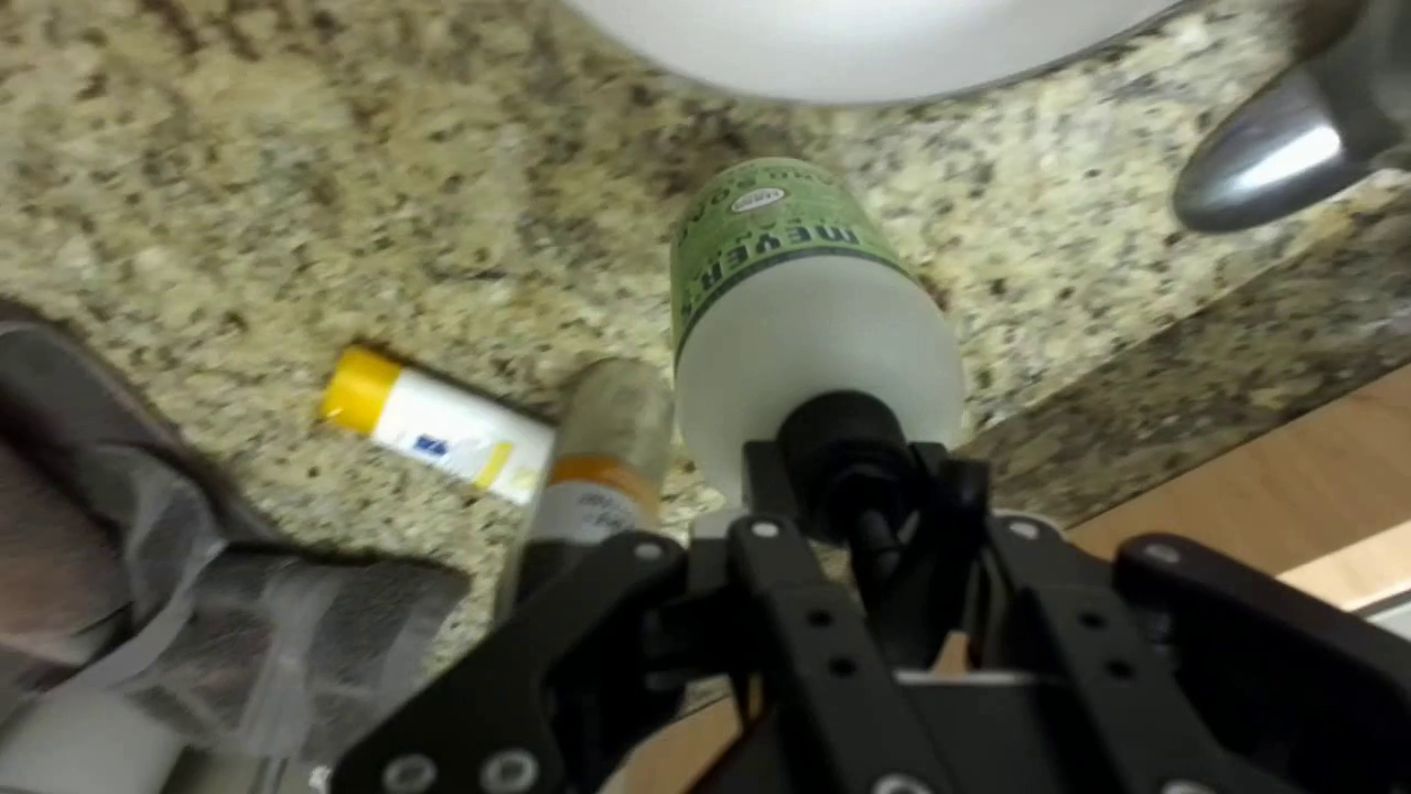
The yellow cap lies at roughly 36.5 cm from the camera.
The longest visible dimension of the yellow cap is 3.8 cm.
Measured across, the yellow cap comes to 2.5 cm.
